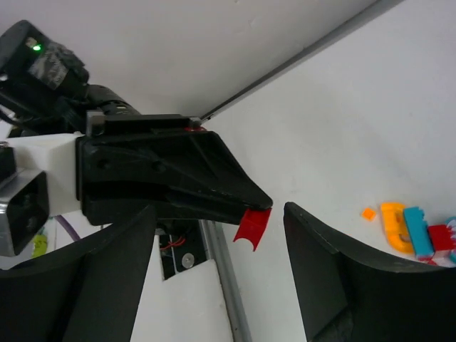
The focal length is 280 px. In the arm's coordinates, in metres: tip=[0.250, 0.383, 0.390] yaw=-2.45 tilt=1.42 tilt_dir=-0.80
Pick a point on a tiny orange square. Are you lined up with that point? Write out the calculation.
Tiny orange square: at (369, 214)
Spot straight below the gripper: (256, 236)
Gap right in the picture ≈ 0.078 m
Gap up in the picture ≈ 0.107 m
Picture right, in the arm's axes = (cos(yaw), sin(yaw)) = (cos(-2.45), sin(-2.45)) = (-0.770, -0.638)
Picture up, in the arm's axes = (-sin(yaw), cos(yaw)) = (0.638, -0.770)
Move = gap right * picture right + gap up * picture up = 0.078 * (-0.770, -0.638) + 0.107 * (0.638, -0.770) = (0.008, -0.132) m
Target = tip + move = (0.250, 0.383) + (0.008, -0.132) = (0.258, 0.251) m
Distance to move = sqrt(0.008^2 + (-0.132)^2) = 0.132 m
Lined up (within 0.02 m)? 0.132 >= 0.02, so no
